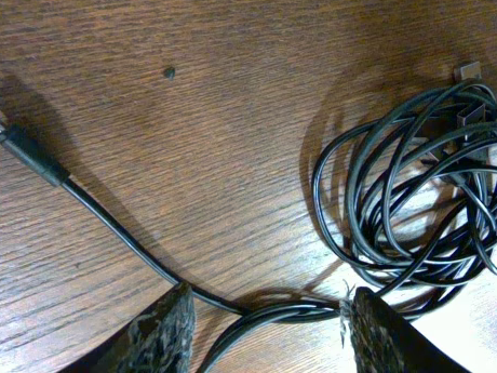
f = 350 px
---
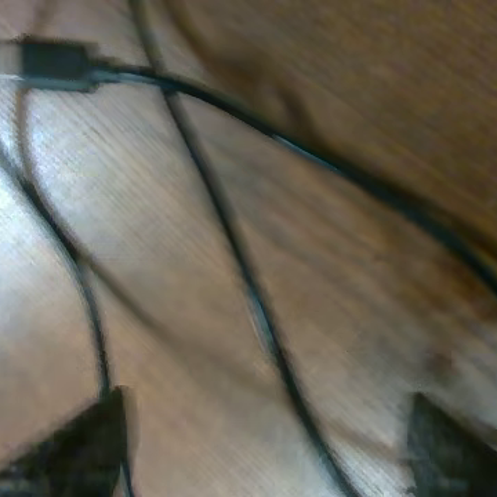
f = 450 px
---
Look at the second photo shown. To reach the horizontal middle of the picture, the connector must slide right.
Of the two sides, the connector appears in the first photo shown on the left.
